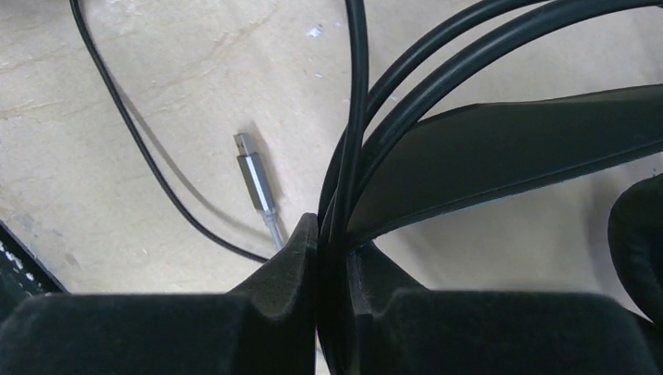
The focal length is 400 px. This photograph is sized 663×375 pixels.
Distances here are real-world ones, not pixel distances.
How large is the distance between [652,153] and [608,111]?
1.8 centimetres

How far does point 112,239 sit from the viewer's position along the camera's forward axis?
0.254m

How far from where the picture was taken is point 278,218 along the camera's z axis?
0.805 ft

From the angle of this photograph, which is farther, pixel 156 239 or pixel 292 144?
pixel 156 239

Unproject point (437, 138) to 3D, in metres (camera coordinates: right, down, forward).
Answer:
(0.033, -0.015, 0.124)

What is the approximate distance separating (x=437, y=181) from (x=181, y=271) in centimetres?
20.4

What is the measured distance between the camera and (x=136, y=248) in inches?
10.04

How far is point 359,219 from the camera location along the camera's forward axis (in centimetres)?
10.7

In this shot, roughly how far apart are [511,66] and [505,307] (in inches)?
8.39

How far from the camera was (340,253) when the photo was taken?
107 millimetres

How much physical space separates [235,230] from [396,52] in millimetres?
141

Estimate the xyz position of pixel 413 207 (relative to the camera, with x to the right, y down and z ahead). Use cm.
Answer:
(2.1, 0.5, 10.2)

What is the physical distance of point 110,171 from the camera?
0.789 feet

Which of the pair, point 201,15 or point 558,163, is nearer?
point 558,163

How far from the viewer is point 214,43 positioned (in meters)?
0.217

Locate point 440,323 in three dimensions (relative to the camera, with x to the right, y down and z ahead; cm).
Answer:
(1.0, 1.2, 3.5)

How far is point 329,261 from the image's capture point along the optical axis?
0.354 ft

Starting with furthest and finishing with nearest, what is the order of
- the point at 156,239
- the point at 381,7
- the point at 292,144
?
the point at 156,239
the point at 292,144
the point at 381,7

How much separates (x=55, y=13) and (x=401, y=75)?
0.204 metres

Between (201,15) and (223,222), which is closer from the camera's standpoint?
(201,15)

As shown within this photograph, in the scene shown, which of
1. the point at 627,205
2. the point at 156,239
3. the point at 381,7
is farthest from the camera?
the point at 156,239

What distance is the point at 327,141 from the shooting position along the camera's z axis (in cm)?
23.0

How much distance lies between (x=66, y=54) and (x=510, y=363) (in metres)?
0.265
